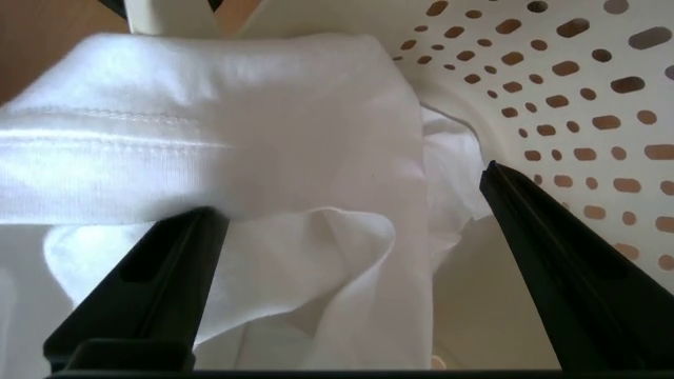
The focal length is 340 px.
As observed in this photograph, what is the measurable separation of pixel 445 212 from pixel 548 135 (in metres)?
0.15

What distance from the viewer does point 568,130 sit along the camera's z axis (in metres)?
0.34

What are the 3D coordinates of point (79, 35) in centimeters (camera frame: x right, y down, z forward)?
(-29.5, -18.0, 39.4)

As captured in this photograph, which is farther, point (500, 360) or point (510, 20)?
point (500, 360)

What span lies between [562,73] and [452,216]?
0.22m

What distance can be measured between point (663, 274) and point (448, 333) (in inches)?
8.13

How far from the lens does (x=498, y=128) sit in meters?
0.42

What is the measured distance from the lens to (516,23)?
27.2 cm

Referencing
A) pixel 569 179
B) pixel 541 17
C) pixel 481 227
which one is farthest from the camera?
pixel 481 227

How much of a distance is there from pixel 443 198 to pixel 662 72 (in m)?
0.25

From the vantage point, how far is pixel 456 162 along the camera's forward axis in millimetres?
447

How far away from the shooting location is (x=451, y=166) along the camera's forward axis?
1.468 feet

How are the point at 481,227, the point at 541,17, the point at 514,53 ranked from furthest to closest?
the point at 481,227
the point at 514,53
the point at 541,17

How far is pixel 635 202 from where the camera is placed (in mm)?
310

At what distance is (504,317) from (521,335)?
0.03 metres

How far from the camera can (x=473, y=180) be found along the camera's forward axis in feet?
1.48

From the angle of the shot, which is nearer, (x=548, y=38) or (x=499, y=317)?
(x=548, y=38)

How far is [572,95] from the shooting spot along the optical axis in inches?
12.14

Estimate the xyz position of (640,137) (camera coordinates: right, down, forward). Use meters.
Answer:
(0.260, -0.044, 0.284)

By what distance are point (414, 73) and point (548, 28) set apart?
0.498ft

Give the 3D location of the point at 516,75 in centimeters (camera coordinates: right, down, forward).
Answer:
(18.1, -11.3, 33.4)

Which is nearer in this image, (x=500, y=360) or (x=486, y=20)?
(x=486, y=20)

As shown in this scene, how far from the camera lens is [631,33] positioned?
0.759ft
